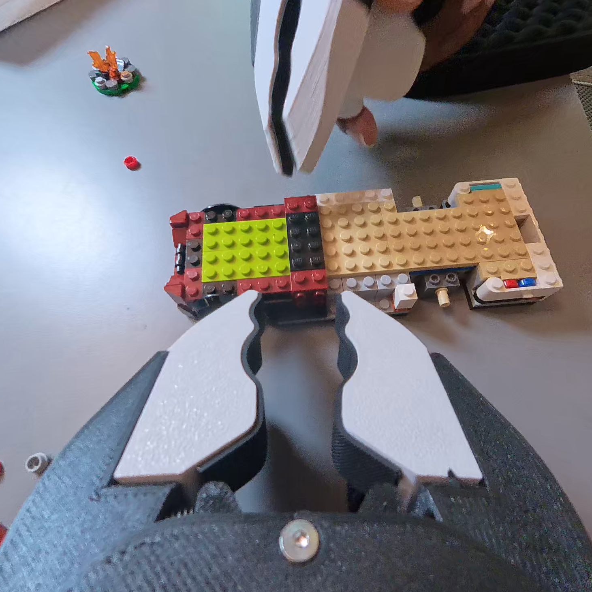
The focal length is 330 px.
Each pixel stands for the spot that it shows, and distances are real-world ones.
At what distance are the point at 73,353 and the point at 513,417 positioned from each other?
209 millimetres

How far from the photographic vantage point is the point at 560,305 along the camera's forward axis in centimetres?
16.2

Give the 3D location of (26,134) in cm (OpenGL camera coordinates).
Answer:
(-17.9, 10.6, -22.9)

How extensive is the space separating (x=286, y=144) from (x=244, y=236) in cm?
4.6

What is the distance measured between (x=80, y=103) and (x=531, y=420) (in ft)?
1.094

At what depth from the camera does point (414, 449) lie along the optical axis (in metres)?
0.065

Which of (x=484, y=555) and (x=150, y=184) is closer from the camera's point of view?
(x=484, y=555)

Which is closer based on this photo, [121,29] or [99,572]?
[99,572]

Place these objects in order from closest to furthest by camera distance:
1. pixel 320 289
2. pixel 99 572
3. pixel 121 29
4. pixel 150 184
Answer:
pixel 99 572
pixel 320 289
pixel 150 184
pixel 121 29

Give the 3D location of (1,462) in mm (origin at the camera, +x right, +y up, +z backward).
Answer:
(-129, -73, -140)

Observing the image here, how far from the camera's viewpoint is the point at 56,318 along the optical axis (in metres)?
0.170

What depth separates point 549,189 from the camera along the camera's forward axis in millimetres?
194

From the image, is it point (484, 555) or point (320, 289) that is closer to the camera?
point (484, 555)

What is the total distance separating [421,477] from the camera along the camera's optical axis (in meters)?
0.060

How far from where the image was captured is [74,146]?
22.3cm

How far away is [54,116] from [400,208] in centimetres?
24.1

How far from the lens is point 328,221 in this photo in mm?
165

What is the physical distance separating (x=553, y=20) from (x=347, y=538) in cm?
33.1

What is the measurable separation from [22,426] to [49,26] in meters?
0.316

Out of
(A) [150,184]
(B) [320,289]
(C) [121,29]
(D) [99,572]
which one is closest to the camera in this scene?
(D) [99,572]

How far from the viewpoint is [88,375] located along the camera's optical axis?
156 millimetres

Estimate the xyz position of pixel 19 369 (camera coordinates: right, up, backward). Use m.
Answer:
(-0.134, -0.036, -0.158)

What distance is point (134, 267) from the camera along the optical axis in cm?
18.2
